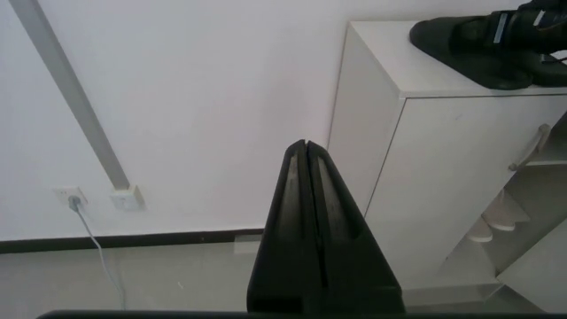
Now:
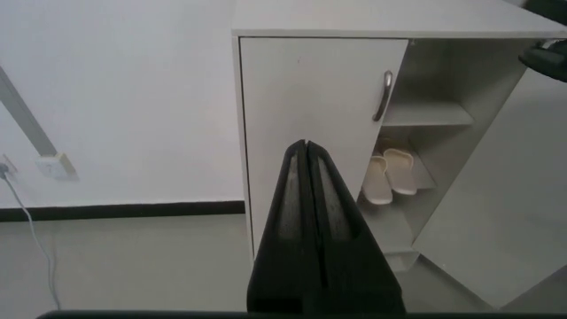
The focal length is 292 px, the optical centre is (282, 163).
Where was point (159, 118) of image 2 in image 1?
[239, 151]
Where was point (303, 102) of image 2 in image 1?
[447, 156]
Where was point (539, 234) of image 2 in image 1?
out of view
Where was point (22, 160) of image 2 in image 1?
[97, 193]
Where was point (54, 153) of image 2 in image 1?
[127, 186]
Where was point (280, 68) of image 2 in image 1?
[438, 127]
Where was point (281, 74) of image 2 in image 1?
[436, 133]
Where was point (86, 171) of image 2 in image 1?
[157, 202]
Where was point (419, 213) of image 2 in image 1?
[503, 243]
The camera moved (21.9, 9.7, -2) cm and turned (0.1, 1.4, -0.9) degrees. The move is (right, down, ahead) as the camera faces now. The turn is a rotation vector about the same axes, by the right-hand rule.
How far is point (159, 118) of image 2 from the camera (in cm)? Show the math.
Same point in image 1: (239, 151)
Lens distortion: small
With the camera's turn undone = (239, 151) rotated by (-0.1, -1.4, 0.9) degrees = (232, 151)
Shift in x = 232 - 159 = 73 px
Pixels from centre = 232 - 282 = -50 px
Depth = (focal length * move right - pixels from centre * move ahead) / shift = (292 * 21.9 - (-50) * (-2)) / 73 = (6394.8 - 100) / 73 = 6294.8 / 73 = 86.2 cm
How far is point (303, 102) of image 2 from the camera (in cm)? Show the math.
Same point in image 1: (447, 156)
Lens distortion: small
With the camera's turn undone = (447, 156) rotated by (-0.1, -1.4, 0.9) degrees = (438, 159)
Shift in x = 438 - 303 = 135 px
Pixels from centre = 438 - 282 = 156 px
Depth = (focal length * move right - pixels from centre * move ahead) / shift = (292 * 21.9 - 156 * (-2)) / 135 = (6394.8 - (-312)) / 135 = 6706.8 / 135 = 49.7 cm
